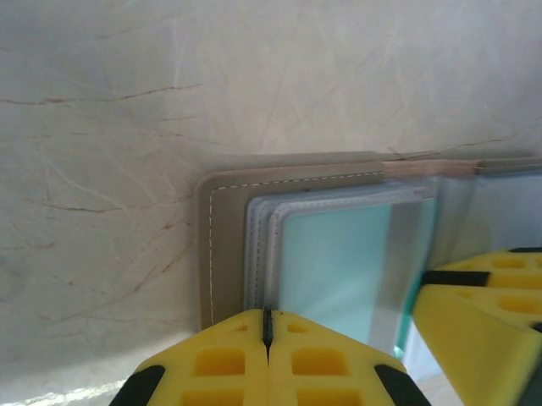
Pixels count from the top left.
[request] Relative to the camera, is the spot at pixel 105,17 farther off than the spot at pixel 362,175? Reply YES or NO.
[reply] NO
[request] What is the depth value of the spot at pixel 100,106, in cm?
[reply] 6.8 centimetres
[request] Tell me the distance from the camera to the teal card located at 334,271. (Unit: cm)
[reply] 9.9 centimetres
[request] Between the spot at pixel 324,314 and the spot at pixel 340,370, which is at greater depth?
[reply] the spot at pixel 324,314
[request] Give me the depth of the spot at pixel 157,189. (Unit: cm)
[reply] 7.9 centimetres
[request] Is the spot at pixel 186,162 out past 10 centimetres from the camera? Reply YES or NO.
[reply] NO
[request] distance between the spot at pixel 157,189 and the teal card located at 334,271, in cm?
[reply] 5.6 centimetres
